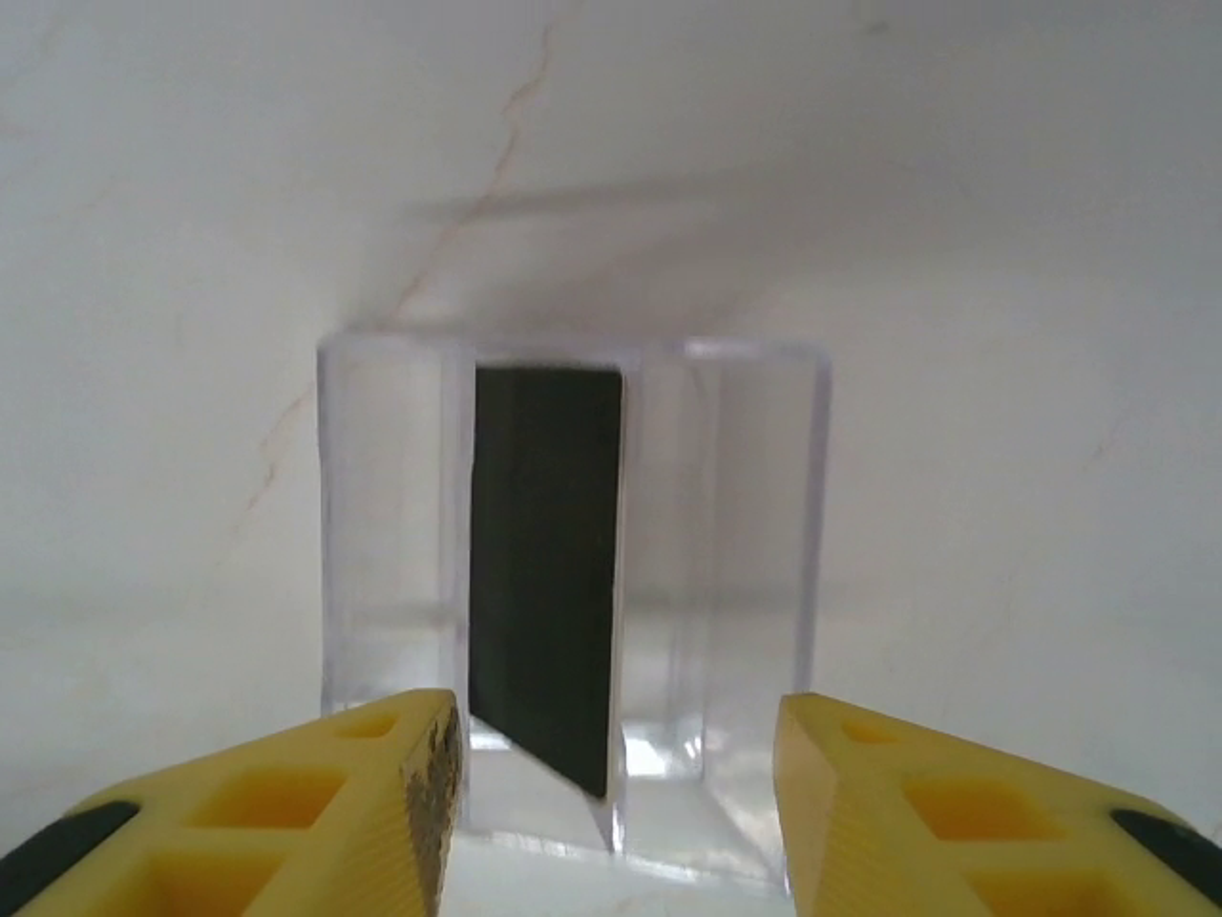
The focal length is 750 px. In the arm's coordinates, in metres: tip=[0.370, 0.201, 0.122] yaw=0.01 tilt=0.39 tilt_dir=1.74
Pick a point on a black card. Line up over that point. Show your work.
Black card: pixel (547, 554)
Going straight down, the gripper lands at: (641, 555)
Offset right in the image ≈ -0.020 m
Offset up in the image ≈ 0.006 m
Image right, in the arm's axes = (cos(yaw), sin(yaw)) = (cos(0.01), sin(0.01)) = (1.000, 0.010)
Image up, in the arm's axes = (-sin(yaw), cos(yaw)) = (-0.010, 1.000)
Move = offset right × image right + offset up × image up = -0.020 × (1.000, 0.010) + 0.006 × (-0.010, 1.000) = (-0.020, 0.006) m
New position = tip + move = (0.370, 0.201) + (-0.020, 0.006) = (0.350, 0.207) m
Distance to move = √((-0.020)² + 0.006²) = 0.021 m
Already lined up (within 0.02 m)? 0.021 ≥ 0.02, so no
